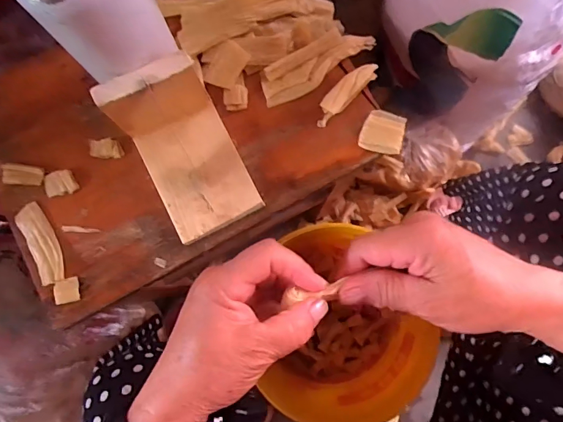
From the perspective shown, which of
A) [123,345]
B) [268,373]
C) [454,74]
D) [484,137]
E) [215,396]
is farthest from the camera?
[484,137]

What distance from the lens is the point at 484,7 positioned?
1.544 feet

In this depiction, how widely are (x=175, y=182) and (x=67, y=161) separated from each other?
4.49 inches

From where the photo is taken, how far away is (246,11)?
1.276 ft

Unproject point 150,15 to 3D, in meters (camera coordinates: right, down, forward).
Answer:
(-0.095, -0.142, 0.312)

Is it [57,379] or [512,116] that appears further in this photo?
[512,116]

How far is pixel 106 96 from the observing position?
31.9 cm

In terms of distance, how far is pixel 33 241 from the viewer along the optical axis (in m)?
0.382

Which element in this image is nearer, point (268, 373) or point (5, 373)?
point (5, 373)

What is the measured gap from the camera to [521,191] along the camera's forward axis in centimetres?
37.0

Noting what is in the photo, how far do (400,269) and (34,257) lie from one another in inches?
12.29

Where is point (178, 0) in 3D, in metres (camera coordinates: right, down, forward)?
(-0.098, -0.201, 0.409)

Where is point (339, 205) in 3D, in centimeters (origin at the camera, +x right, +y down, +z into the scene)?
(10.7, -1.1, 78.5)

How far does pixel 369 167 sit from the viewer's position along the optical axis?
75.0 cm

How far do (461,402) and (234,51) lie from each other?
0.405 metres

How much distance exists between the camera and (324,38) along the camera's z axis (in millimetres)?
397

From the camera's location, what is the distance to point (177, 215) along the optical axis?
366mm

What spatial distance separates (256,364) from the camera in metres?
0.241

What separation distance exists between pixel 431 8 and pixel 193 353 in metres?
0.462

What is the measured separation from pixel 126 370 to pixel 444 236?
0.889 ft

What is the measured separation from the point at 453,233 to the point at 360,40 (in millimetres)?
234

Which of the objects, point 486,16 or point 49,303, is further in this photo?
point 486,16

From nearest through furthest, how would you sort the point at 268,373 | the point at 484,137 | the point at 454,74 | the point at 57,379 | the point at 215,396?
the point at 215,396
the point at 57,379
the point at 454,74
the point at 268,373
the point at 484,137
